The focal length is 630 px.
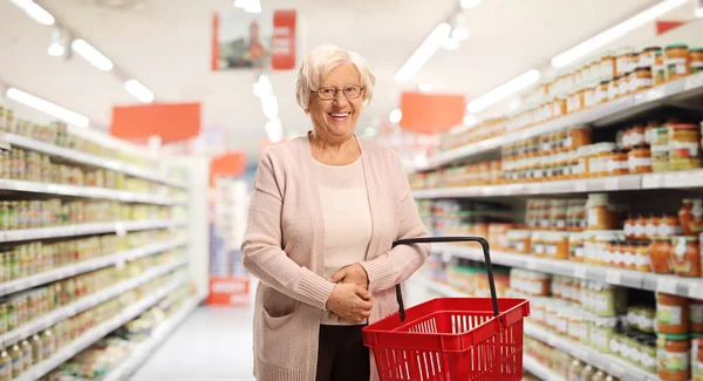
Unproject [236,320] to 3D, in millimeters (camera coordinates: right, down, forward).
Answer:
(-1587, 1789, 8719)

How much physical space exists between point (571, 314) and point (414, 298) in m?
3.81

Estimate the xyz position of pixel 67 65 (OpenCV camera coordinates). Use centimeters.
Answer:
(-504, -222, 1125)

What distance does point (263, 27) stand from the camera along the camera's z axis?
623 cm

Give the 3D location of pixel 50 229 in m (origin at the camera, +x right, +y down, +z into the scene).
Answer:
(-1.95, 0.25, 4.11)

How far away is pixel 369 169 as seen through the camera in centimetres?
190

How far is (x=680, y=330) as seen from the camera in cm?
264

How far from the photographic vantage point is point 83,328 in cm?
477

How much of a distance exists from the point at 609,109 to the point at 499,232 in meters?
1.78

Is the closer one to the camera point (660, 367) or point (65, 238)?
point (660, 367)

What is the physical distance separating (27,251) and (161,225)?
161 inches

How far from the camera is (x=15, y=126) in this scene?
3635mm

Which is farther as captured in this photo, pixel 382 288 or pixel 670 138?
pixel 670 138

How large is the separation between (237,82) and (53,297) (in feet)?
29.7

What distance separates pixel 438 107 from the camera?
8.54 metres

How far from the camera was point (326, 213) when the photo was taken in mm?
1793

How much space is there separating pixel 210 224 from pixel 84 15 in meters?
3.66

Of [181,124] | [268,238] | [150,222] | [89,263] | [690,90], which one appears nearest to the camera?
[268,238]

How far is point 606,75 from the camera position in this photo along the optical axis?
3.21 m

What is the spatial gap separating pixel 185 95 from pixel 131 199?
7.75 meters

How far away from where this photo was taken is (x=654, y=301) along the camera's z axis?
3.39m

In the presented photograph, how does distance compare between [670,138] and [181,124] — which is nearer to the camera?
[670,138]

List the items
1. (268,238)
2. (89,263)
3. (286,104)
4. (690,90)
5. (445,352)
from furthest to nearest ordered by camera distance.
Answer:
(286,104)
(89,263)
(690,90)
(268,238)
(445,352)
